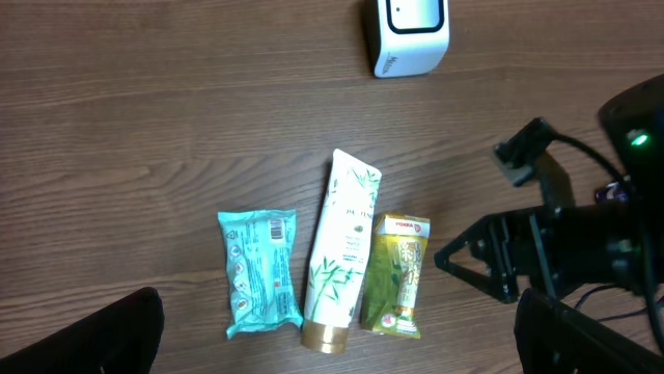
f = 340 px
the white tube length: 208 mm
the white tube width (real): 60 mm
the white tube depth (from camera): 367 mm
